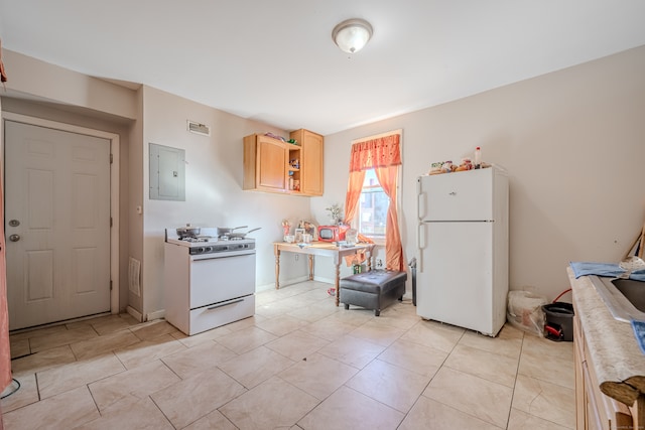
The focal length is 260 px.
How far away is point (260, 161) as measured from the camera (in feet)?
12.4

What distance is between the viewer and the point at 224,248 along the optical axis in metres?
2.83

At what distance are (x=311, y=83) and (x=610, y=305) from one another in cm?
291

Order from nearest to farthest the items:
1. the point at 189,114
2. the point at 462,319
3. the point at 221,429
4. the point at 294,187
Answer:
the point at 221,429 → the point at 462,319 → the point at 189,114 → the point at 294,187

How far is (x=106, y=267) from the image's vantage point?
3197mm

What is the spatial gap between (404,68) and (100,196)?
3.75 meters

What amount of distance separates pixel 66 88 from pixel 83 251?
1.76 m

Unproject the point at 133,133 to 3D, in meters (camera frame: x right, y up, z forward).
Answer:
(-2.29, 0.99, 3.17)

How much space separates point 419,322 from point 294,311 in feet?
4.77

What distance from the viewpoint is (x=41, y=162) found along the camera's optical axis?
2773 millimetres

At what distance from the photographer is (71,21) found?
2002 millimetres

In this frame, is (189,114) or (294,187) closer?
(189,114)

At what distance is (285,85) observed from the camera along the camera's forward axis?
9.73 feet

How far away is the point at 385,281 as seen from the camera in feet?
10.5

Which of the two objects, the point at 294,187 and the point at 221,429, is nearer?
the point at 221,429

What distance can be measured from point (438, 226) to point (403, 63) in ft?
5.44

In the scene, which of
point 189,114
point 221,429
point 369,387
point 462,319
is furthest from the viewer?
point 189,114

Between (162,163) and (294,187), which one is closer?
(162,163)

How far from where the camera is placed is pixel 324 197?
15.5 ft

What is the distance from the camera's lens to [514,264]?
2.92 meters

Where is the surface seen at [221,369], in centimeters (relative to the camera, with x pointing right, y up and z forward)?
(-78, -119, 202)

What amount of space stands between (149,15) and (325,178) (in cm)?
315

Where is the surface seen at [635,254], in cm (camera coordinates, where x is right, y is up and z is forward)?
(273, -34, 229)
